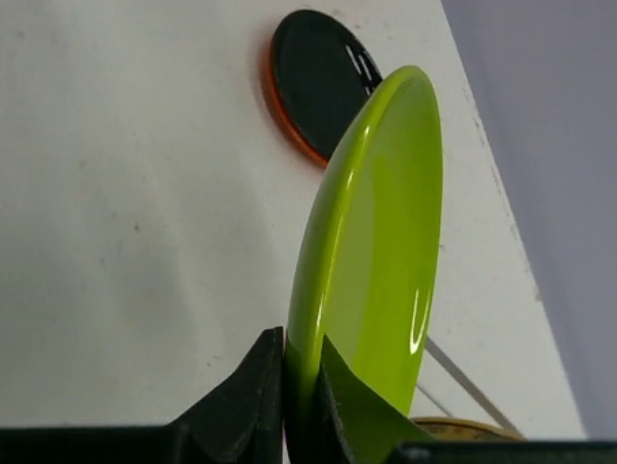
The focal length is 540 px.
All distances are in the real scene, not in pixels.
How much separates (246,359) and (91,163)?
26.4cm

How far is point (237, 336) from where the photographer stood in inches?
14.39

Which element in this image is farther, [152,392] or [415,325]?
[152,392]

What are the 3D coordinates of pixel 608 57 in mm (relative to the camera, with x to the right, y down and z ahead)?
(341, -198, 616)

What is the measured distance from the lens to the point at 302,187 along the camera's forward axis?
1.470 ft

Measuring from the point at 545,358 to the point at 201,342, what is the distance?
0.479 metres

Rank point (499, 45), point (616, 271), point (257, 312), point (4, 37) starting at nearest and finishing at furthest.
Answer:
1. point (4, 37)
2. point (257, 312)
3. point (616, 271)
4. point (499, 45)

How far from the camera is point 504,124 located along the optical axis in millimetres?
711

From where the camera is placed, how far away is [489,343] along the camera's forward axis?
22.62 inches

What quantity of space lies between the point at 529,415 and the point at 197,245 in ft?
1.437

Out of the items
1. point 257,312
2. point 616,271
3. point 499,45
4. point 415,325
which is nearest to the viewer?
point 415,325

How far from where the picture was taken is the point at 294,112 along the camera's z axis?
434mm

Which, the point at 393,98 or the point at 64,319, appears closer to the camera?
the point at 393,98

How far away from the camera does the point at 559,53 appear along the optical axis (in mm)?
653

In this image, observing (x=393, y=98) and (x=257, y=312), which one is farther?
(x=257, y=312)

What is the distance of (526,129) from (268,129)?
0.404m

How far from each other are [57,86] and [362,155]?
26.6 centimetres

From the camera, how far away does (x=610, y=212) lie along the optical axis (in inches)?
24.98

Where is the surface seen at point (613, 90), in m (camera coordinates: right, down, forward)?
(0.348, -0.161, 0.617)

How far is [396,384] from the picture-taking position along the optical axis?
9.04 inches

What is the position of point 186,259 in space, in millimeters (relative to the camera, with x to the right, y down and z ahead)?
(-81, 18, 356)

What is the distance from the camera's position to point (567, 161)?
0.663 meters

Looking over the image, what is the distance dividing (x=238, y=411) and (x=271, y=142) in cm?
37.1
